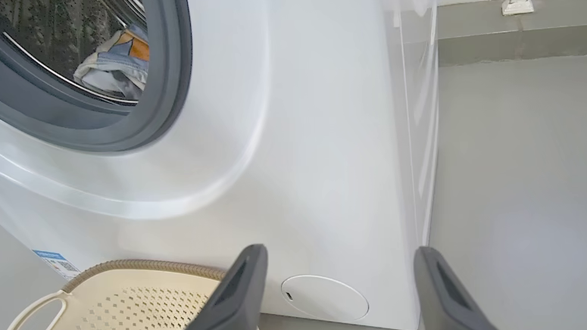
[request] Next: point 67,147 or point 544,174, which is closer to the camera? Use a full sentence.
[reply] Of the two, point 67,147 and point 544,174, the one nearest the camera is point 67,147.
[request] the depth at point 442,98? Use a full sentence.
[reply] The scene depth at point 442,98 is 79.3 centimetres.
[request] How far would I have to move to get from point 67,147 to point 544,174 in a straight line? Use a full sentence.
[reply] Point 67,147 and point 544,174 sit about 64.0 centimetres from each other.
